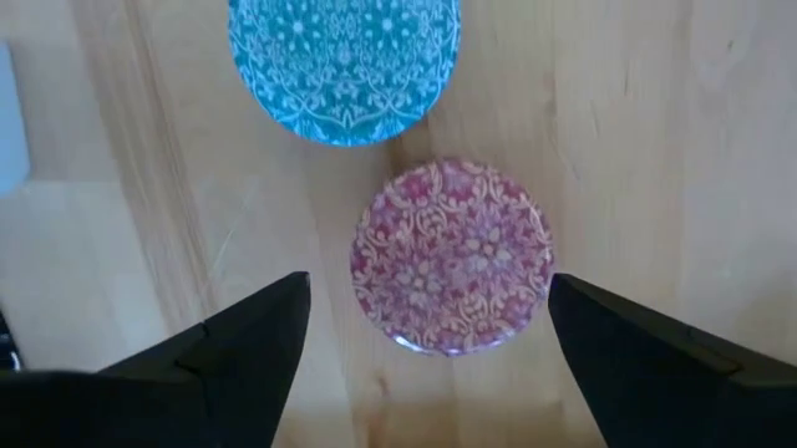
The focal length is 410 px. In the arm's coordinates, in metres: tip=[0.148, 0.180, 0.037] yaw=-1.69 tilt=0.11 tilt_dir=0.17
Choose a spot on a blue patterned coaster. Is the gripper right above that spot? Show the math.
Blue patterned coaster: at (345, 62)
Going straight down, the gripper lands at: (434, 279)
Error right in the picture ≈ -0.024 m
Error up in the picture ≈ 0.059 m
Picture right, in the arm's axes = (cos(yaw), sin(yaw)) = (cos(-1.69), sin(-1.69)) = (-0.119, -0.993)
Picture up, in the arm's axes = (-sin(yaw), cos(yaw)) = (0.993, -0.119)
Move = error right × picture right + error up × picture up = -0.024 × (-0.119, -0.993) + 0.059 × (0.993, -0.119) = (0.061, 0.017) m
New position = tip + move = (0.148, 0.180) + (0.061, 0.017) = (0.209, 0.197) m
Distance to move = √(0.061² + 0.017²) = 0.063 m
Lined up (within 0.02 m)? 0.063 ≥ 0.02, so no
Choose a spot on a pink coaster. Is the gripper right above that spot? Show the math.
Pink coaster: at (451, 254)
Going straight down, the gripper lands at: (434, 279)
Error right in the picture ≈ 0.005 m
Error up in the picture ≈ 0.008 m
Picture right, in the arm's axes = (cos(yaw), sin(yaw)) = (cos(-1.69), sin(-1.69)) = (-0.119, -0.993)
Picture up, in the arm's axes = (-sin(yaw), cos(yaw)) = (0.993, -0.119)
Move = error right × picture right + error up × picture up = 0.005 × (-0.119, -0.993) + 0.008 × (0.993, -0.119) = (0.007, -0.006) m
New position = tip + move = (0.148, 0.180) + (0.007, -0.006) = (0.155, 0.174) m
Distance to move = √(0.007² + (-0.006)²) = 0.009 m
Lined up (within 0.02 m)? 0.009 < 0.02, so yes
